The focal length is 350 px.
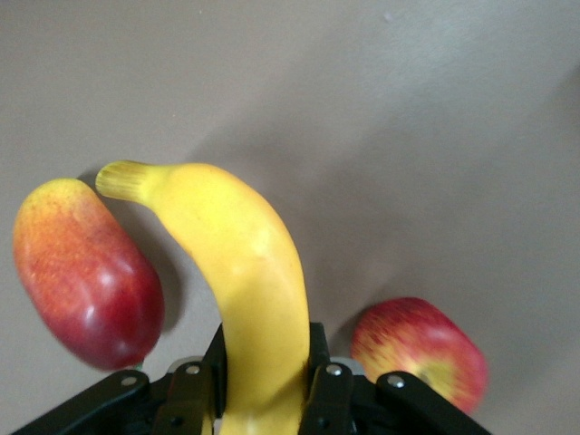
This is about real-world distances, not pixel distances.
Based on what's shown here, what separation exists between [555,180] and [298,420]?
0.782 ft

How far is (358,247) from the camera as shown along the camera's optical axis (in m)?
0.24

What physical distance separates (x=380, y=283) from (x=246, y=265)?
0.478ft

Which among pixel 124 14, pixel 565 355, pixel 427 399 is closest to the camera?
pixel 427 399

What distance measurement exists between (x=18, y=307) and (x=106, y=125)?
14.2cm

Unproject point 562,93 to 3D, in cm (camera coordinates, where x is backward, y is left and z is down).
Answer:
(-24.0, -18.6, -8.8)

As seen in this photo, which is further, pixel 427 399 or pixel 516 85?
pixel 516 85

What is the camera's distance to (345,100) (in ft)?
0.78

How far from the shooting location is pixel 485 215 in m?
0.24

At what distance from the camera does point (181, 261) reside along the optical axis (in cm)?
24.3

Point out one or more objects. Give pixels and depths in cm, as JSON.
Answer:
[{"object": "banana", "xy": [249, 300], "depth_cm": 12.7}]

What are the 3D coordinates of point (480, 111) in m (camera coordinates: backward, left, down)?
(-0.240, -0.129, -0.075)

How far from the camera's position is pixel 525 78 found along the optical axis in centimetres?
23.9

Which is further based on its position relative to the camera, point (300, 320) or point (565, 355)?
point (565, 355)

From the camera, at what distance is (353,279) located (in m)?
0.25

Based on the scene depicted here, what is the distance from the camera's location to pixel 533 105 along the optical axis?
0.24 metres

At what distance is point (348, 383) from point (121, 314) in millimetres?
142

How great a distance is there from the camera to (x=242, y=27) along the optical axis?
9.18 inches
